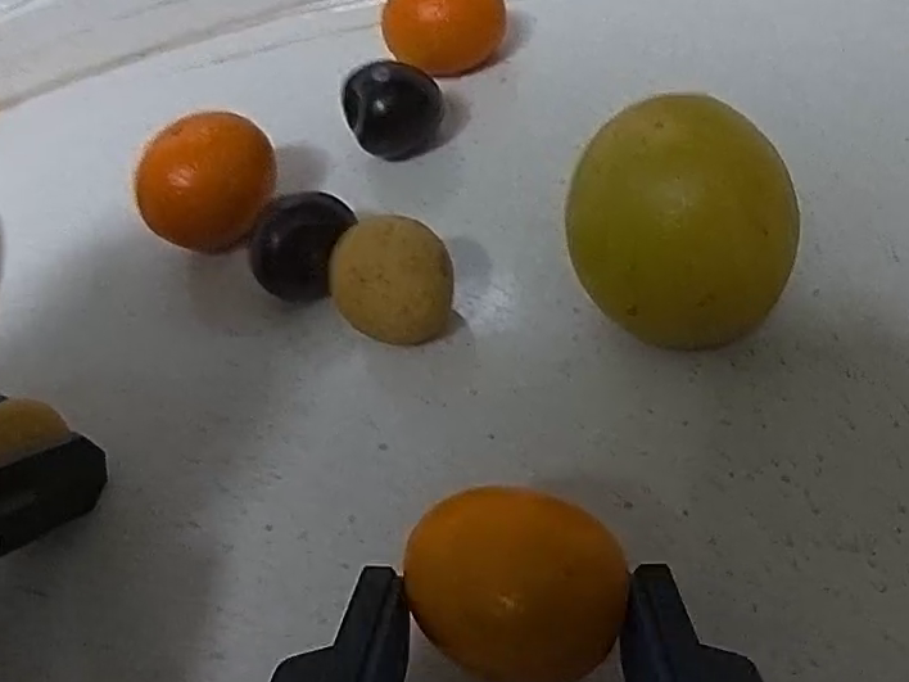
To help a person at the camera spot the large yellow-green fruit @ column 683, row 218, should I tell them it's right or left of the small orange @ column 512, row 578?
right
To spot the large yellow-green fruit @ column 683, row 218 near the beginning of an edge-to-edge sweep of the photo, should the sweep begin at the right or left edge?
right
